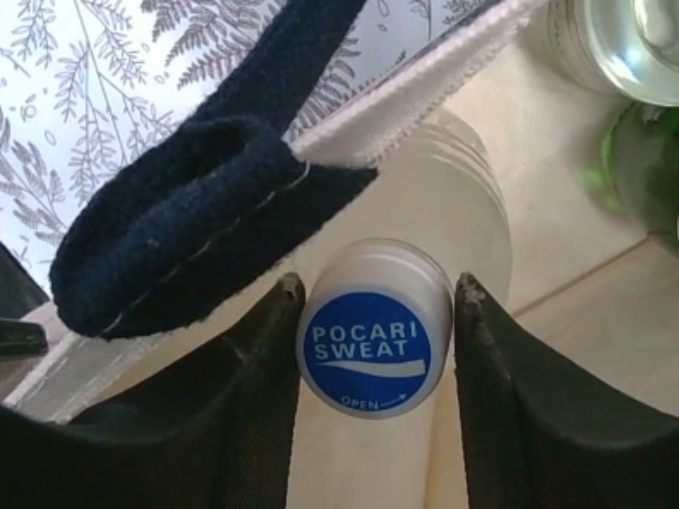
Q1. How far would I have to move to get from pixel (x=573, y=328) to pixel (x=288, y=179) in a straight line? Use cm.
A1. Around 24.5 cm.

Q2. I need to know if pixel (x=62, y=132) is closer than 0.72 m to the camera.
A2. Yes.

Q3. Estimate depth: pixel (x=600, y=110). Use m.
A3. Its depth is about 0.301 m.

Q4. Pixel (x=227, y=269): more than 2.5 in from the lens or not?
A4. Yes.

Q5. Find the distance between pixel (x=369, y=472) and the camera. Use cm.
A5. 20.5 cm from the camera.

